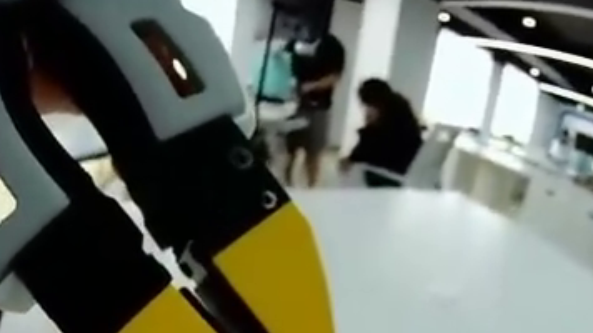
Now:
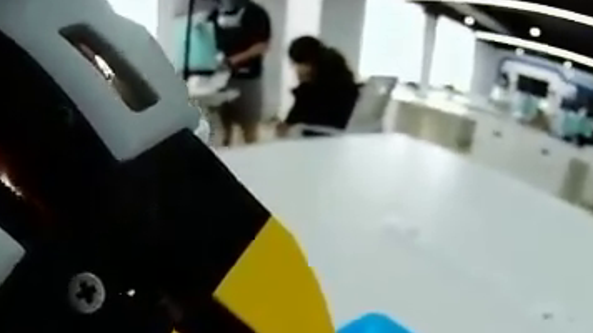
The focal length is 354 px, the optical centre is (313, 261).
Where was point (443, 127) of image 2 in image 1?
[499, 180]
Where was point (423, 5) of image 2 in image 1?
[492, 52]
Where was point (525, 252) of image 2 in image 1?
[548, 328]
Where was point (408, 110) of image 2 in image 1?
[467, 160]
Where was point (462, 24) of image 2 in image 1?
[527, 74]
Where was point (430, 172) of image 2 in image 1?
[478, 237]
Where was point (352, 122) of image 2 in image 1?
[412, 169]
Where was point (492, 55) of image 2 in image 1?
[553, 109]
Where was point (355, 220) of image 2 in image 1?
[404, 282]
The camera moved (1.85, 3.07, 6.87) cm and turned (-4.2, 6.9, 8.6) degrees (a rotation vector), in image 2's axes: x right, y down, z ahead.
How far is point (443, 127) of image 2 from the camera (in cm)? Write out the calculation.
In image 1: (499, 180)
Lens distortion: too large to triangulate
Depth ≈ 256.6 cm
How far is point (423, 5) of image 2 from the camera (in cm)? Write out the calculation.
In image 1: (492, 52)
Lens distortion: too large to triangulate
Depth ≈ 340.8 cm
